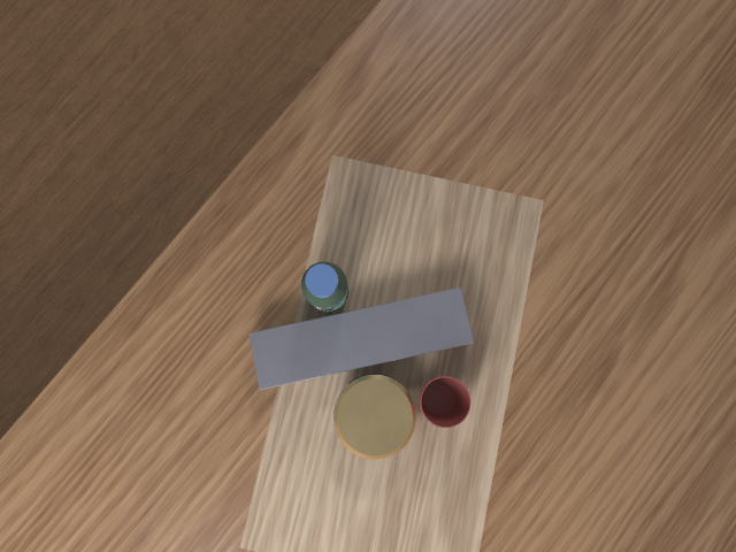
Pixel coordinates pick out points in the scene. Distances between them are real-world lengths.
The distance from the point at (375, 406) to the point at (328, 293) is 14 cm.
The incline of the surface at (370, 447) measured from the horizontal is 0 degrees.
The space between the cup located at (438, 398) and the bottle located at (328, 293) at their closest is 12 cm.
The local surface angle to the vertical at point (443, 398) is 90 degrees.
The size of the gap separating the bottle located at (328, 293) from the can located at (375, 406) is 8 cm.
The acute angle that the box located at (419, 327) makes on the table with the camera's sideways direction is 12 degrees.
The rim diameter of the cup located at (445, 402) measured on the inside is 5 cm.
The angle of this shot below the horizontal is 83 degrees.
